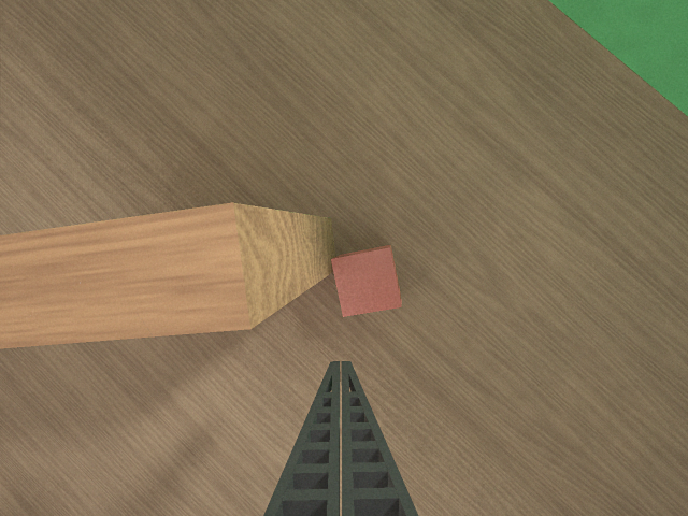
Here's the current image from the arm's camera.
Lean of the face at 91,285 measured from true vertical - 90 degrees
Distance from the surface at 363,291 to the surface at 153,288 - 6 inches
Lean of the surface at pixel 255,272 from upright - 0 degrees
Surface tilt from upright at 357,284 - 90 degrees
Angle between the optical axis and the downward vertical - 10 degrees
